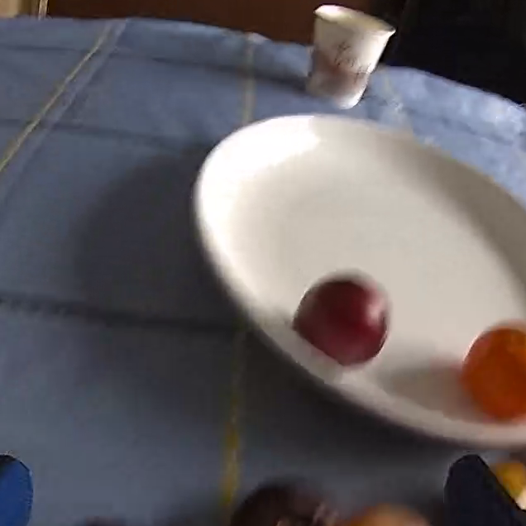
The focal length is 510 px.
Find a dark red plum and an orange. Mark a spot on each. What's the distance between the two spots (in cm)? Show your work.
Dark red plum: at (342, 322), depth: about 20.2 cm
Orange: at (510, 373), depth: about 20.0 cm
Offset across the image: about 8.1 cm
Depth offset = 20.2 - 20.0 = 0.2 cm
Distance = sqrt(offset across the image^2 + depth offset^2) = sqrt(8.1^2 + 0.2^2) = 8.1 cm
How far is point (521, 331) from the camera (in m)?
0.208
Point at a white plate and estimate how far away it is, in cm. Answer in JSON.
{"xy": [370, 206], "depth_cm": 32.5}
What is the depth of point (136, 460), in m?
0.188
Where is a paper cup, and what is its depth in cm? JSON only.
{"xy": [349, 57], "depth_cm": 40.8}
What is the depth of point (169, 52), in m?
0.461
